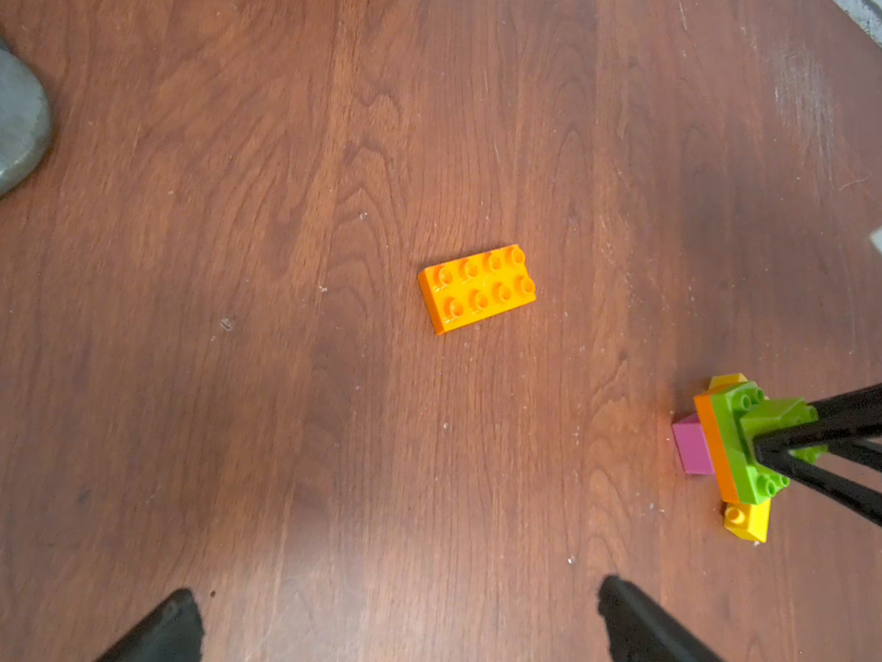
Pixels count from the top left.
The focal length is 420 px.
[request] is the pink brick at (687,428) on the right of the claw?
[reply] Yes
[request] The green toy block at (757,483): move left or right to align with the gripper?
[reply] left
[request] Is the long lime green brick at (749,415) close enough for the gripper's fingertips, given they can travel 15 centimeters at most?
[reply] No
